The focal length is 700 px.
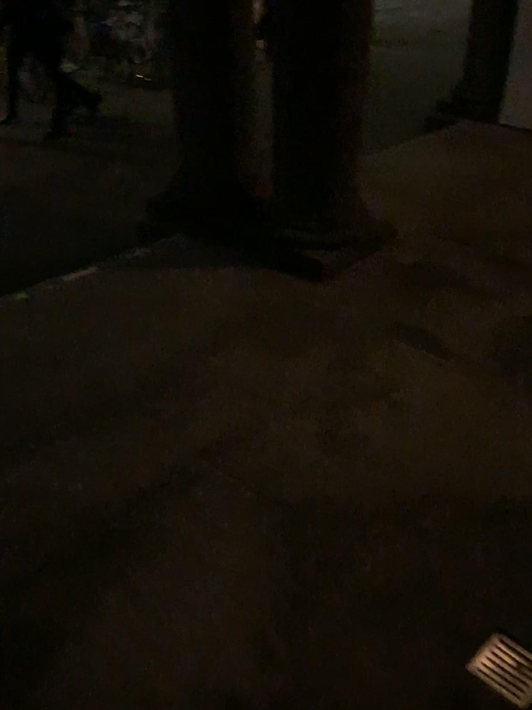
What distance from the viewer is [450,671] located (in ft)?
5.05

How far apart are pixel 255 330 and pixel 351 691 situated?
1.55m

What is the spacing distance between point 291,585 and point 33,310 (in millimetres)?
1780

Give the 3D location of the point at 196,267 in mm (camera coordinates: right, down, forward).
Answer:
(-335, -417, 3336)

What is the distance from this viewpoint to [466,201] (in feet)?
13.2

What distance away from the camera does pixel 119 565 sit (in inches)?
70.2

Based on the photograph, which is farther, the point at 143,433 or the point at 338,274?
the point at 338,274

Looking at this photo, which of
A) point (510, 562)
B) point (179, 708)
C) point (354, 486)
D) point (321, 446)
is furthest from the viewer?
point (321, 446)

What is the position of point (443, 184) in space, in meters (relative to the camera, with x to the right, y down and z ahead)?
(1.08, -1.03, 4.25)

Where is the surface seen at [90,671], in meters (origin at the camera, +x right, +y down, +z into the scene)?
(-0.39, 0.69, 1.53)

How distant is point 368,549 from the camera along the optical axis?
6.02 ft

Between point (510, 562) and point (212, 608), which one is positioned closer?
point (212, 608)

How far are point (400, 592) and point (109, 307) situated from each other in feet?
5.85

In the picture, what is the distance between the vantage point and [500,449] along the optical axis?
7.12 feet

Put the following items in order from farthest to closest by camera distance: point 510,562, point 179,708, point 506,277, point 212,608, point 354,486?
point 506,277
point 354,486
point 510,562
point 212,608
point 179,708

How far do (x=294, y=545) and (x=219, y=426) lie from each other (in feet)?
1.81

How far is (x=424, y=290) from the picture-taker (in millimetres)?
3081

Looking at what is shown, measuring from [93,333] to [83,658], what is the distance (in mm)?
1466

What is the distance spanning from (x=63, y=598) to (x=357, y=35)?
236 cm

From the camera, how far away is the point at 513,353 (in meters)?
2.64

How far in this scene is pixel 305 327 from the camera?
2.81 meters

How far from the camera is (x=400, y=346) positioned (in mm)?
2673

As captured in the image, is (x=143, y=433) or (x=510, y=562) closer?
(x=510, y=562)
